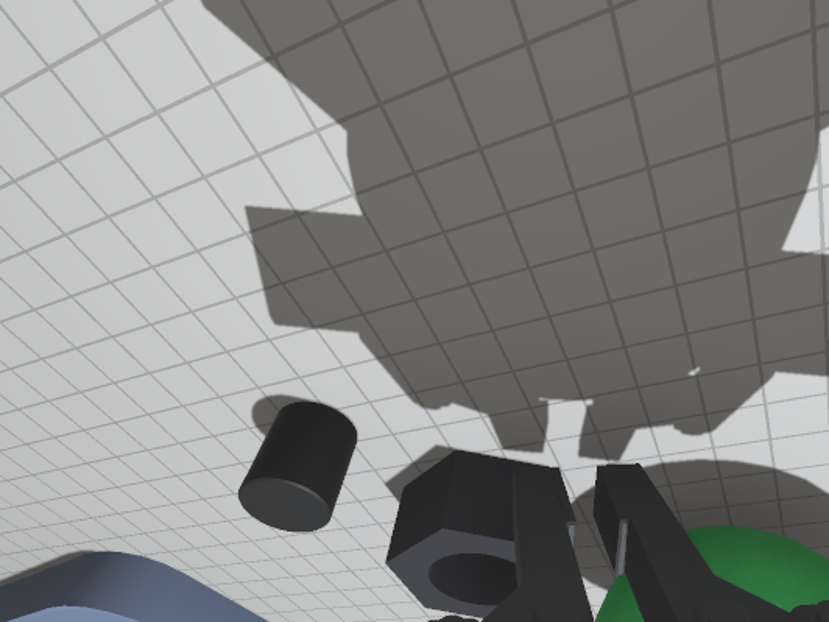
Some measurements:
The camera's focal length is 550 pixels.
Estimate the left/right move needed to align the gripper with the cylinder. Round it. 6cm to the left.
For the fingertips to meet the spot at [153, 284], what sideways, vertical and forward/back shift is required? Round it. 8cm to the left; 4cm up; 1cm forward.
Do you know how far the fingertips are from the spot at [382, 407]? Round it. 5cm.
Relative to the claw's center line in the wrist camera, how far up or down is the spot at [19, 270]? Round it. 4cm up.
Estimate how far from the lens the nut is. Round it. 11cm.
how much do we shift the wrist sideways to center the fingers on the spot at [19, 270]
Round it. 11cm to the left.
3.2cm forward along the gripper axis — would that still leave it short of the spot at [19, 270]? Write 1 for yes and 0 for no. 0
